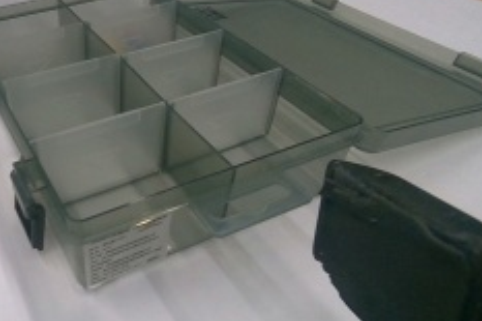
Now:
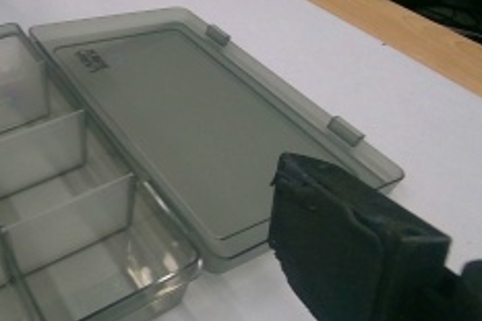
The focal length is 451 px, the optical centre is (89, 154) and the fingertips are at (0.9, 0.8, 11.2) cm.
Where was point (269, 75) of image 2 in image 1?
[384, 27]
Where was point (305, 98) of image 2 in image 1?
[426, 41]
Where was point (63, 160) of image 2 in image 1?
[197, 72]
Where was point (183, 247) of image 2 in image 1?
[339, 117]
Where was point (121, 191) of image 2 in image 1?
[268, 84]
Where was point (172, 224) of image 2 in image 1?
[327, 103]
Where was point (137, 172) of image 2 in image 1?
[284, 69]
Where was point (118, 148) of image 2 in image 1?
[255, 58]
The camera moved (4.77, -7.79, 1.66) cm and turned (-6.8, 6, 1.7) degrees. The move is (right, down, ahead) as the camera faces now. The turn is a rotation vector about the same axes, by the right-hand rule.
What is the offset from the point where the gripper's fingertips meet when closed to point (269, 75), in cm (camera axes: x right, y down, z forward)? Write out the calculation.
Match in image 1: (384, 27)
Lens distortion: small
Without the rotation = (384, 27) rotated by (6.8, -6, -1.7) degrees = (327, -31)
Parallax in y = -31 − 75 = -106 px
Pixels from centre = -31 − 154 = -185 px
Depth = (focal length × move down − pixels from centre × move ahead) / parallax = (451 × (-7.79) − (-185) × 1.66) / (-106) = (-3513.29 − (-307.1)) / (-106) = -3206.19 / (-106) = 30.2 cm
Right of the camera = (x − centre x) × depth / focal length = (269 − 89) × 30.2 / 451 = 12.1 cm
Down from the camera = (y − centre y) × depth / focal length = (75 − 154) × 30.2 / 451 = -5.3 cm
From the fingertips = (right, down, depth) − fingertips = (12.1, -5.3, 30.2) − (0.9, 0.8, 11.2) = (11.2, -6.1, 19.0) cm
Between the fingers? no
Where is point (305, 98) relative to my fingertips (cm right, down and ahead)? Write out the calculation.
Match in image 1: (426, 41)
Lens distortion: small
Without the rotation = (426, 41) rotated by (6.8, -6, -1.7) degrees = (364, -17)
Parallax in y = -17 − 98 = -115 px
Pixels from centre = -17 − 154 = -171 px
Depth = (focal length × move down − pixels from centre × move ahead) / parallax = (451 × (-7.79) − (-171) × 1.66) / (-115) = (-3513.29 − (-283.86)) / (-115) = -3229.43 / (-115) = 28.1 cm
Right of the camera = (x − centre x) × depth / focal length = (305 − 89) × 28.1 / 451 = 13.5 cm
Down from the camera = (y − centre y) × depth / focal length = (98 − 154) × 28.1 / 451 = -3.5 cm
From the fingertips = (right, down, depth) − fingertips = (13.5, -3.5, 28.1) − (0.9, 0.8, 11.2) = (12.6, -4.3, 16.9) cm
Between the fingers? no
